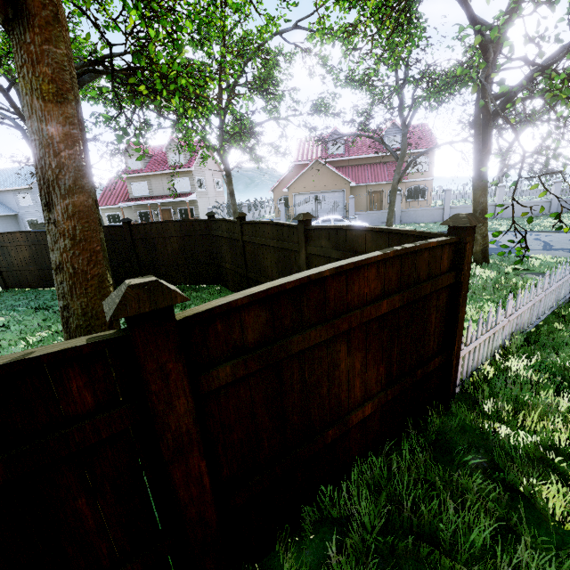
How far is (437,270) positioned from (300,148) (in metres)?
35.5

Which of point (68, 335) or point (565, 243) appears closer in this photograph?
point (68, 335)

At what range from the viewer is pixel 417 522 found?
244 centimetres

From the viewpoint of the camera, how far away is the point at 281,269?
21.5ft

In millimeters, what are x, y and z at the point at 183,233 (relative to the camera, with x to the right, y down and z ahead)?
(-3612, -1814, 10094)

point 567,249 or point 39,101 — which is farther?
point 567,249

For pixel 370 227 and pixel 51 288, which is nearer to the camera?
pixel 370 227

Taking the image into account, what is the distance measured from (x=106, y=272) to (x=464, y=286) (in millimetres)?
4018

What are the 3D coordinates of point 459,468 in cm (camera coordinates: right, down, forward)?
(174, 183, 284)

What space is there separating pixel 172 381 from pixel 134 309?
1.56 feet

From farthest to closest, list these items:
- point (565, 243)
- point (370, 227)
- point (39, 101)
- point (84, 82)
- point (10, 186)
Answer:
point (10, 186) → point (565, 243) → point (84, 82) → point (370, 227) → point (39, 101)

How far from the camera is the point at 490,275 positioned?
28.7 ft

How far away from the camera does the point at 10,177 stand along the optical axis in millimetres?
37531

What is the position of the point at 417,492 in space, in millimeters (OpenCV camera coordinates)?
(1230, 1934, 2650)

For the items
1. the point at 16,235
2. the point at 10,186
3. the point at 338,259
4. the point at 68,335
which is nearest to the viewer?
the point at 68,335

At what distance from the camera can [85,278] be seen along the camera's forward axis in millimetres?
2863

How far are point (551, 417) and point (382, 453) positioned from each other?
2.07 m

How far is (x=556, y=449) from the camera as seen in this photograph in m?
3.03

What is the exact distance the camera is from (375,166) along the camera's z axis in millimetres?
31359

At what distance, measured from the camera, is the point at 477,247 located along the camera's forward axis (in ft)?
34.1

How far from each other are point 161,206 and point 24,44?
3206cm

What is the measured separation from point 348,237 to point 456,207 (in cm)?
2259

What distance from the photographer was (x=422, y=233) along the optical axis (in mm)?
3492
